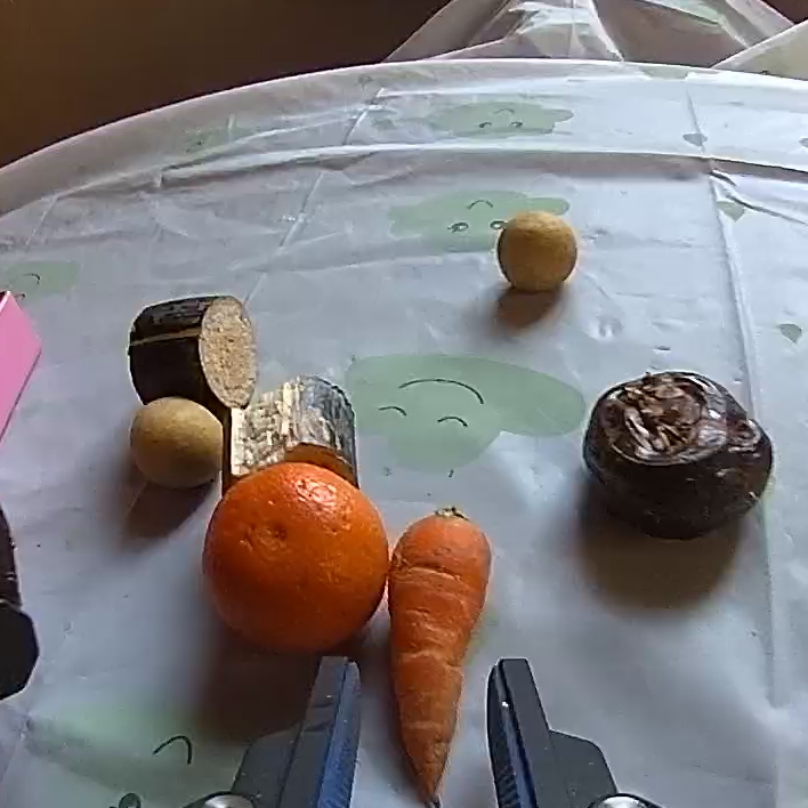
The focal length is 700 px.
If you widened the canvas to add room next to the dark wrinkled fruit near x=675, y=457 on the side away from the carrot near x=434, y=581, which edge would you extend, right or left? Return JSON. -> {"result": "right"}
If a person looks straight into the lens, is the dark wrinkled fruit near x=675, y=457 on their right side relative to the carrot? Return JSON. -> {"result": "no"}
